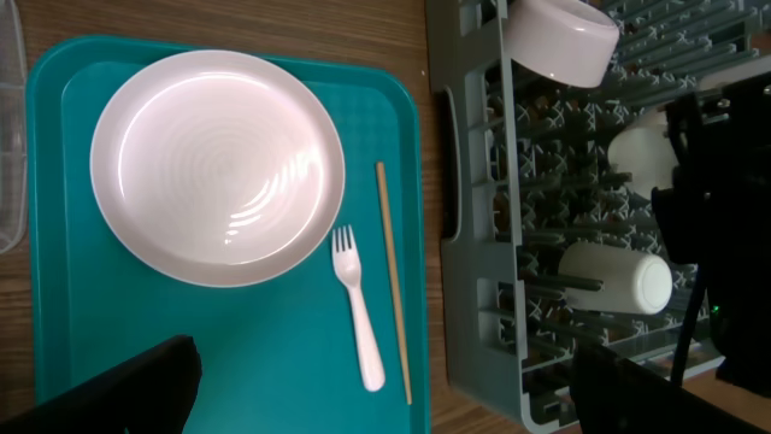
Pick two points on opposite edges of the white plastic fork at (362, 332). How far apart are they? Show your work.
Actual span: about 15.8 cm
Edge pixels: (338, 228), (376, 391)
Span in pixels = sqrt((376 - 338)^2 + (391 - 228)^2) = 167 px
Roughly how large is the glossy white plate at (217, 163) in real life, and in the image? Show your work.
Actual span: about 18.3 cm
Edge pixels: (217, 51), (217, 286)
Span in pixels = 286 - 51 = 235 px
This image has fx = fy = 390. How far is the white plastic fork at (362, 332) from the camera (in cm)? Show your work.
Distance from the camera = focal length * actual span / span in pixels = 390 * 15.8 / 167 = 36.9 cm
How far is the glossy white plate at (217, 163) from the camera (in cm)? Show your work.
Distance from the camera = focal length * actual span / span in pixels = 390 * 18.3 / 235 = 30.4 cm
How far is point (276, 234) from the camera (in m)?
0.335
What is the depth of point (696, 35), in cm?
54.9
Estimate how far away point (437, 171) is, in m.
0.410
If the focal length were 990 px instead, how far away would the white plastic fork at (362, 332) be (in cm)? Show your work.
Distance from the camera = focal length * actual span / span in pixels = 990 * 15.8 / 167 = 93.7 cm
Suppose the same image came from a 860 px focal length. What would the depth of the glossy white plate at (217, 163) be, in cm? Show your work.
Distance from the camera = focal length * actual span / span in pixels = 860 * 18.3 / 235 = 67.0 cm
